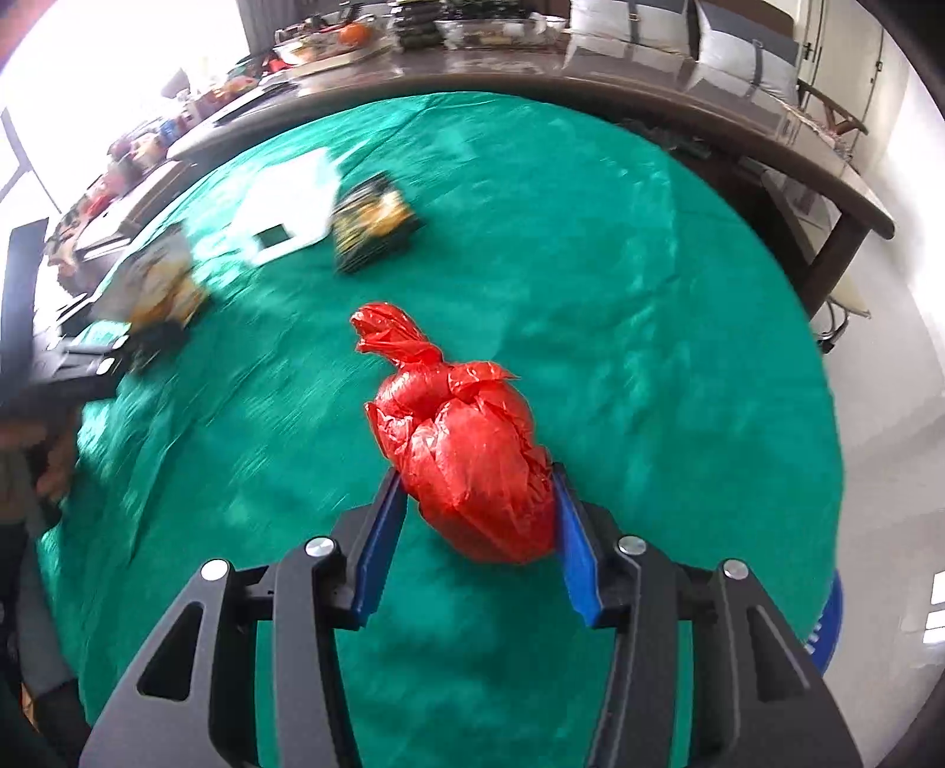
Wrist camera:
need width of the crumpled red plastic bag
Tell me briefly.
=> Around 1.8 inches across.
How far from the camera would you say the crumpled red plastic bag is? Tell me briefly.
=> Looks like 3.9 inches.
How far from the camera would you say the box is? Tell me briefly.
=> The camera is 6.8 inches from the box.
